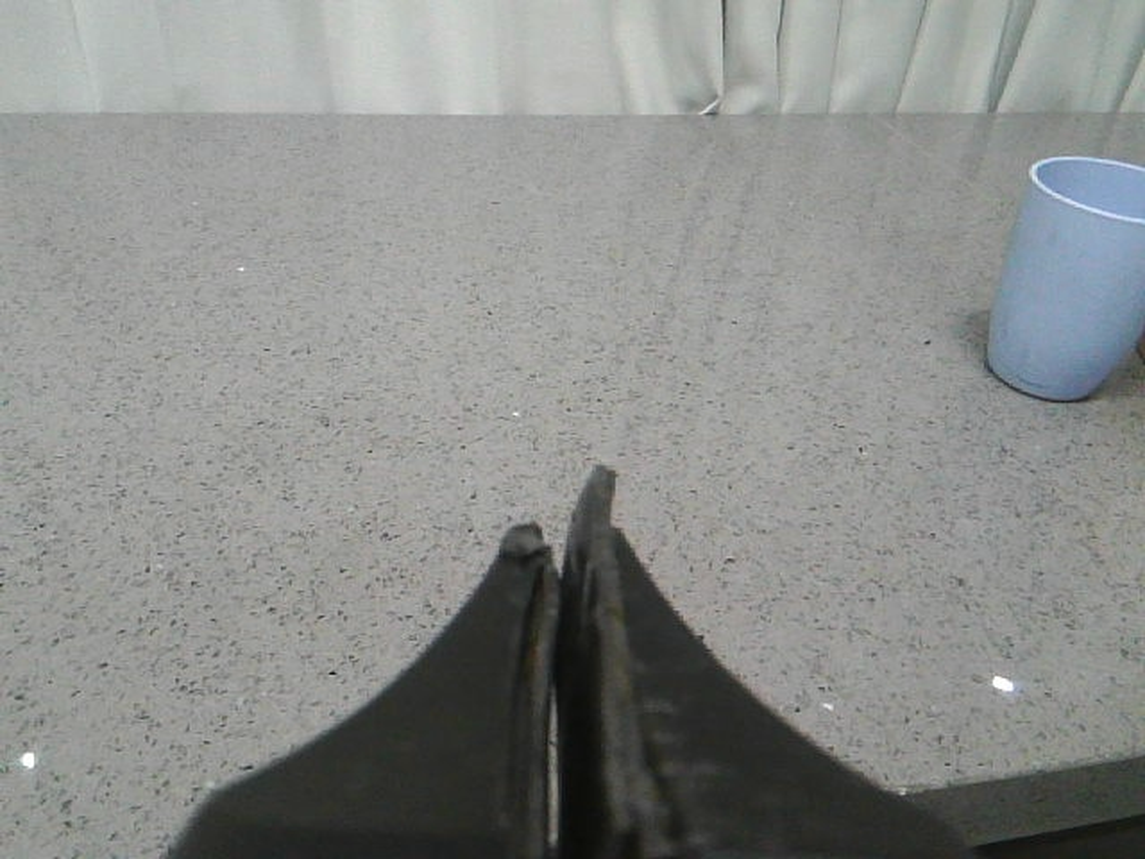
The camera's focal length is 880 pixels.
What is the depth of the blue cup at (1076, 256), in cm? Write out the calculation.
Real size ≈ 12.3 cm
Endpoints: (1056, 400), (1091, 158)
Size in pixels = √((1091 − 1056)² + (400 − 158)²) = 245 px
Depth = focal length × real size / size in pixels = 880 × 12.3 / 245 = 44.2 cm
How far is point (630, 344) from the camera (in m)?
0.482
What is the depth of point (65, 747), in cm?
27.3
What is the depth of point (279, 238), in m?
0.565
